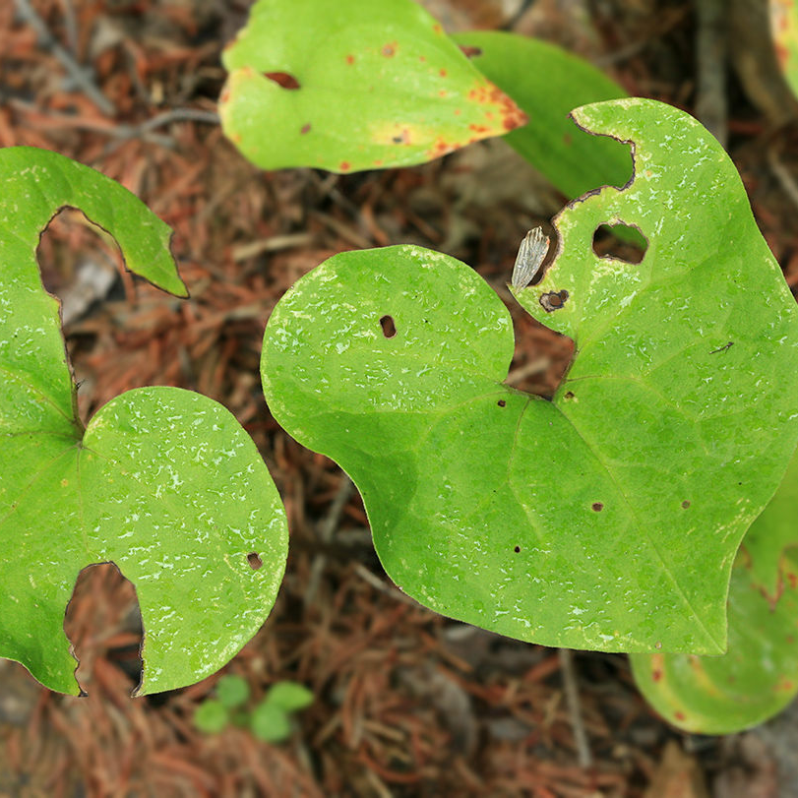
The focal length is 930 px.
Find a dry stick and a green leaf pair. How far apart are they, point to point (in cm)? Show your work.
Dry stick: pixel (575, 709), depth ≈ 17.2 cm
Green leaf pair: pixel (258, 715), depth ≈ 16.5 cm
Difference across the image ≈ 5.8 cm
Depth difference = 17.2 − 16.5 = 0.7 cm
Total distance = √(difference across the image² + depth difference²) = √(5.8² + 0.7²) = 5.8 cm
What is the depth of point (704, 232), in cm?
11.3
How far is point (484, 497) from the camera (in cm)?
11.2
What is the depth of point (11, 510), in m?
0.11
